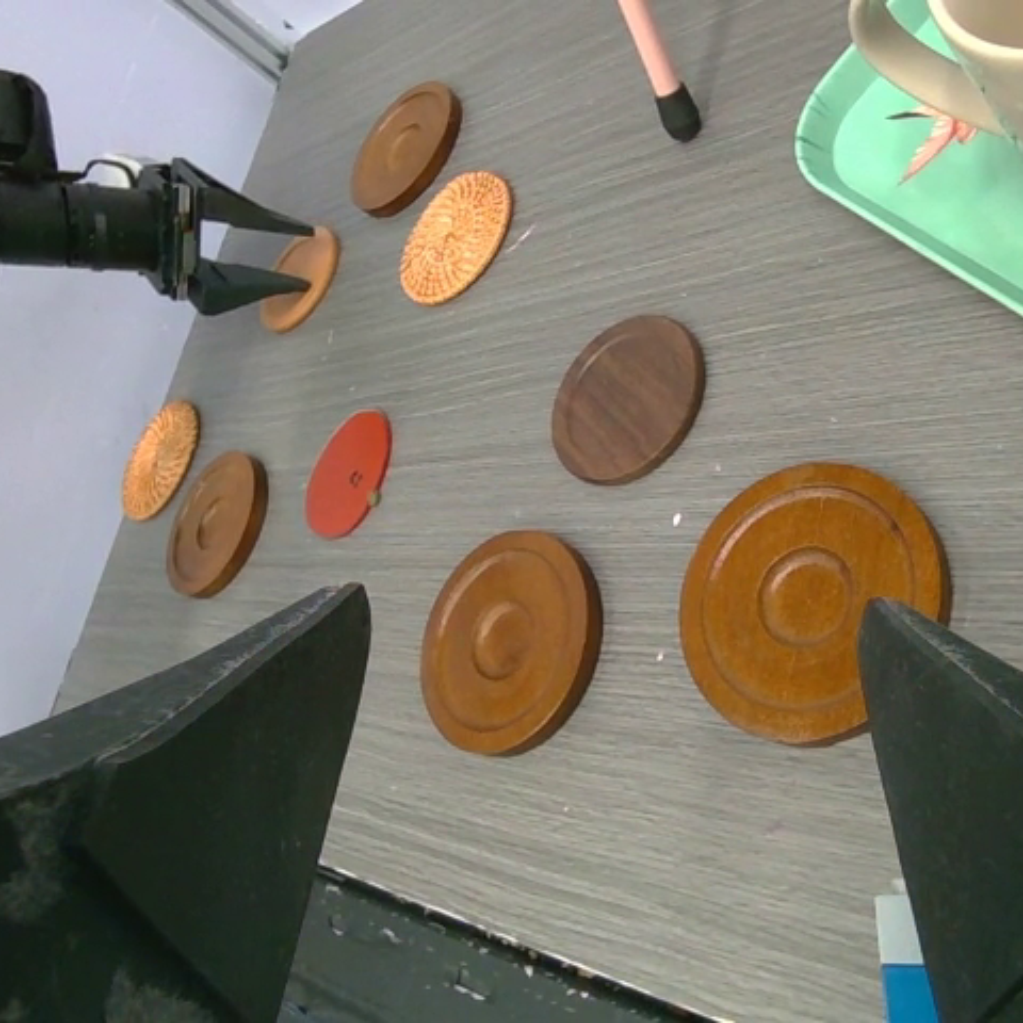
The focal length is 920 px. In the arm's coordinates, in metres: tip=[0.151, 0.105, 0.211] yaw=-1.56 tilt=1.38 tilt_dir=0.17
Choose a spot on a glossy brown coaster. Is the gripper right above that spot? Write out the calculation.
Glossy brown coaster: pixel (821, 542)
Spot straight below the gripper: (1004, 782)
Gap right in the image ≈ -0.051 m
Gap up in the image ≈ 0.094 m
Image right, in the arm's axes = (cos(yaw), sin(yaw)) = (cos(-1.56), sin(-1.56)) = (0.011, -1.000)
Image up, in the arm's axes = (-sin(yaw), cos(yaw)) = (1.000, 0.011)
Move = gap right * image right + gap up * image up = -0.051 * (0.011, -1.000) + 0.094 * (1.000, 0.011) = (0.093, 0.052) m
New position = tip + move = (0.151, 0.105) + (0.093, 0.052) = (0.244, 0.157) m
Length of the move = sqrt(0.093^2 + 0.052^2) = 0.107 m
Lined up (within 0.02 m)? 0.107 >= 0.02, so no
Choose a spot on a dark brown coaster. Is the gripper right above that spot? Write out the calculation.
Dark brown coaster: pixel (634, 384)
Spot straight below the gripper: (1004, 782)
Gap right in the image ≈ -0.141 m
Gap up in the image ≈ 0.201 m
Image right, in the arm's axes = (cos(yaw), sin(yaw)) = (cos(-1.56), sin(-1.56)) = (0.011, -1.000)
Image up, in the arm's axes = (-sin(yaw), cos(yaw)) = (1.000, 0.011)
Move = gap right * image right + gap up * image up = -0.141 * (0.011, -1.000) + 0.201 * (1.000, 0.011) = (0.199, 0.143) m
New position = tip + move = (0.151, 0.105) + (0.199, 0.143) = (0.350, 0.248) m
Length of the move = sqrt(0.199^2 + 0.143^2) = 0.245 m
Lined up (within 0.02 m)? 0.245 >= 0.02, so no
